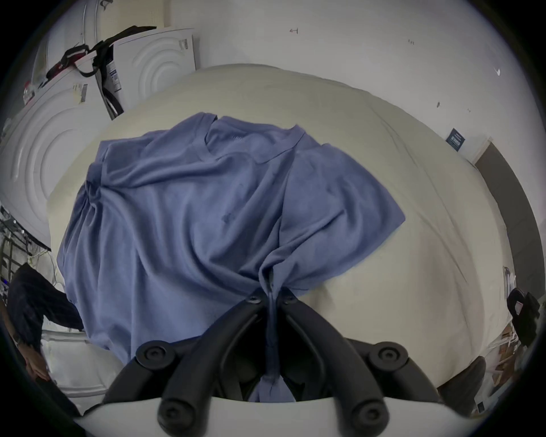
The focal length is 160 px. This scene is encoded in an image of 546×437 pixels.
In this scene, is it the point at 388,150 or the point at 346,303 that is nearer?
the point at 346,303

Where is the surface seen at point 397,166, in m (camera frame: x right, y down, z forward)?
(0.239, -0.103, 0.242)

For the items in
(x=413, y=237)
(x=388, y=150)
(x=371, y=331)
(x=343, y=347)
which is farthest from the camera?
(x=388, y=150)

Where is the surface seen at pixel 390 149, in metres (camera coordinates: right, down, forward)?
(0.243, -0.144, 0.258)

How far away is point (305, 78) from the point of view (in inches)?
12.06

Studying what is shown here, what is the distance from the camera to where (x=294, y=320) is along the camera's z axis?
0.069 m

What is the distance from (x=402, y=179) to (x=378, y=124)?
16.8cm

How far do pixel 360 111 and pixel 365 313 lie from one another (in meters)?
0.412

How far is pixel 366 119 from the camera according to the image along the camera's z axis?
0.283m

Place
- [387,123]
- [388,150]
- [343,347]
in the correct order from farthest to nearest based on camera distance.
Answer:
[387,123] → [388,150] → [343,347]

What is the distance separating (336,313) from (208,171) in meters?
0.235

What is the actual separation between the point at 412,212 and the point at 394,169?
3.39 inches

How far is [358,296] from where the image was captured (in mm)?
159

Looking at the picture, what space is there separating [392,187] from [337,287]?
19.2cm

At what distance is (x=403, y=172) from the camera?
0.789 feet

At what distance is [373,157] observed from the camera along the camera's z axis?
23.9 centimetres

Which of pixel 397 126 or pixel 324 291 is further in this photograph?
pixel 397 126

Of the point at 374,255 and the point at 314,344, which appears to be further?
the point at 374,255

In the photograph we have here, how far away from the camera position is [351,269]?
16.9cm

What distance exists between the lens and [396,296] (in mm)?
158

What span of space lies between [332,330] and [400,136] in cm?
51.8

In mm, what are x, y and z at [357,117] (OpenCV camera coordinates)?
(183, -221, 275)

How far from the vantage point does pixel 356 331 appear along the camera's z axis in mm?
144
